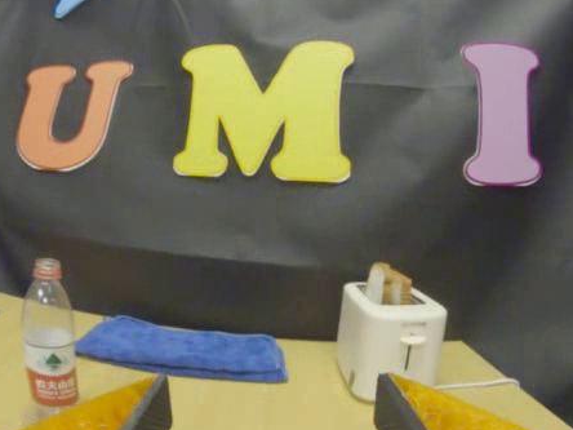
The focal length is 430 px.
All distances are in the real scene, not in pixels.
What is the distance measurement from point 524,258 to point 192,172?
2.201 feet

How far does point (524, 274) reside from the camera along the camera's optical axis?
0.707m

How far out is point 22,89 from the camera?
93.0cm

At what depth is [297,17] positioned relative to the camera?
2.564 ft

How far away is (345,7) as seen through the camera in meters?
0.759

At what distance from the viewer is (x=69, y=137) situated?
2.900ft

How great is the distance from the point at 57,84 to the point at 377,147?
2.503 feet

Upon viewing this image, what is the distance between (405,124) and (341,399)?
1.775 ft

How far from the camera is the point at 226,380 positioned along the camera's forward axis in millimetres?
630

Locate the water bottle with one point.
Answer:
(49,353)

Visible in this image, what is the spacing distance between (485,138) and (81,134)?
838 mm

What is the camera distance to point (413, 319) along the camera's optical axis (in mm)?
531

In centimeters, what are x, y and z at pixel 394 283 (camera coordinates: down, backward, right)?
(11.5, -62.1, 16.4)

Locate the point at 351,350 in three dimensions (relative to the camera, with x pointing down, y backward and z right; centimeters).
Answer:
(23.7, -62.7, 10.3)

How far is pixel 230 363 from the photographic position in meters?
0.665

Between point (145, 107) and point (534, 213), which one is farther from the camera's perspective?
point (145, 107)

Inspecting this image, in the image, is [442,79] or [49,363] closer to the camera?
[49,363]

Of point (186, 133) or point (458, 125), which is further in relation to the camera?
point (186, 133)
